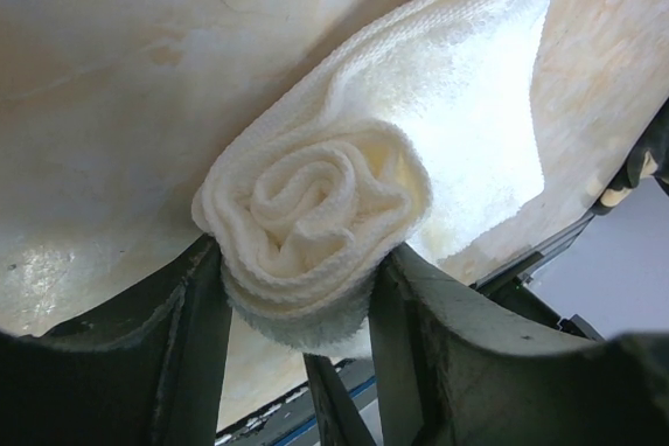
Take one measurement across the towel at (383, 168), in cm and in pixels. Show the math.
True span ≈ 12.2 cm
Edge pixels: (235, 309), (546, 15)
Span in the image = √((546 - 235)² + (309 - 15)²) = 428 px
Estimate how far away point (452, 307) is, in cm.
8.3
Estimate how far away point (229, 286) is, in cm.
12.5
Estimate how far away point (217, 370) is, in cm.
11.8
